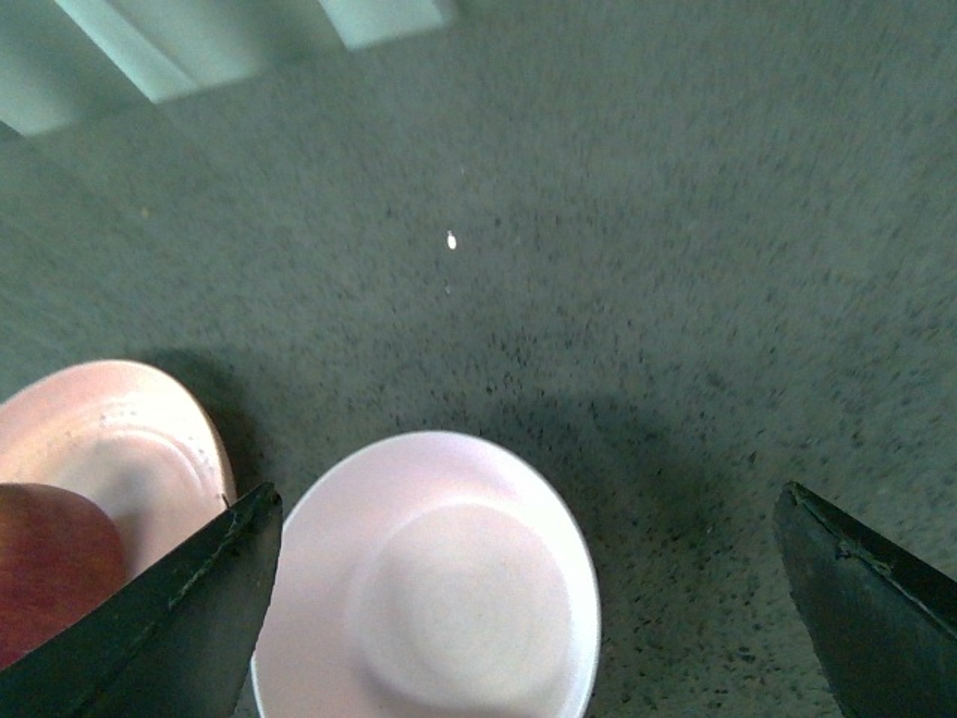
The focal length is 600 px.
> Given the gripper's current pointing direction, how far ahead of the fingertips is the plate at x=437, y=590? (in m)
0.078 m.
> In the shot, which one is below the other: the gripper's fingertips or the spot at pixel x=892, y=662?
The spot at pixel x=892, y=662.
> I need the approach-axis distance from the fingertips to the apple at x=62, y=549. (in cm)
9.7 cm.
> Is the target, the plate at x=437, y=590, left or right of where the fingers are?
Left.
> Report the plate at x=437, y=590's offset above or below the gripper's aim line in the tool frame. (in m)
0.118 m down.
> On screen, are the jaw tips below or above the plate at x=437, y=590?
Above.
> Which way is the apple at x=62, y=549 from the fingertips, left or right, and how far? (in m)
0.181 m to the left.
